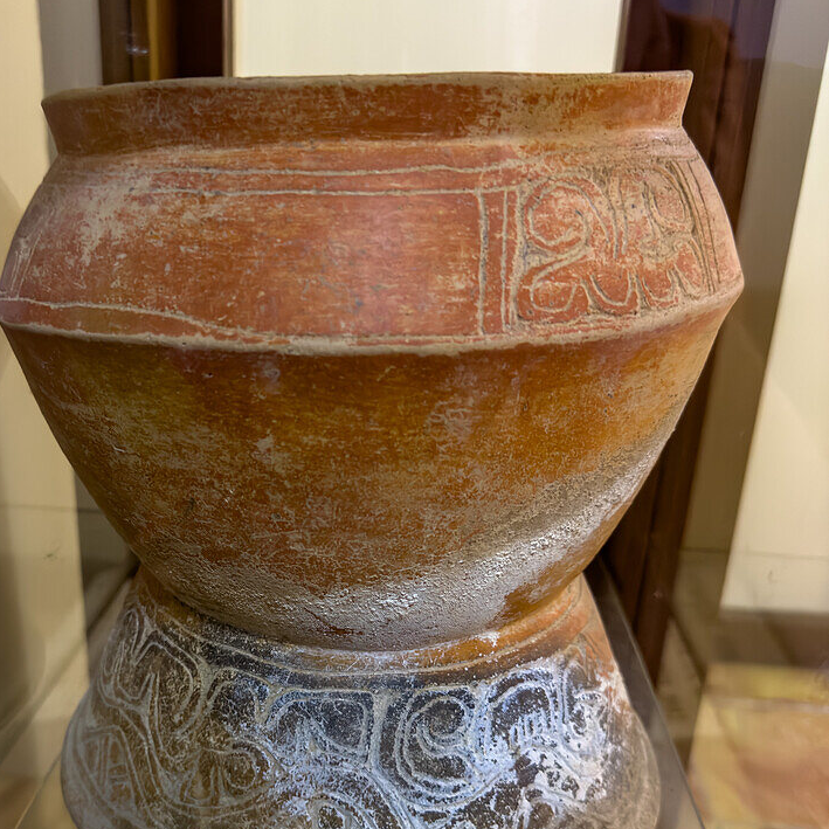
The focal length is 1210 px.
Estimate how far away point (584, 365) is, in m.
0.370
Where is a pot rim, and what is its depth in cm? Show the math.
Position in the image: (361, 106)
Edges: (47, 117), (685, 96)
Apparent span = √((685 - 47)² + (117 - 96)²) = 638 px
Real span ≈ 19.5 cm
Distance = focal length × real span / apparent span = 1210 × 19.5 / 638 = 37.0 cm
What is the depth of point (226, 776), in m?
0.464
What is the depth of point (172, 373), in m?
0.368
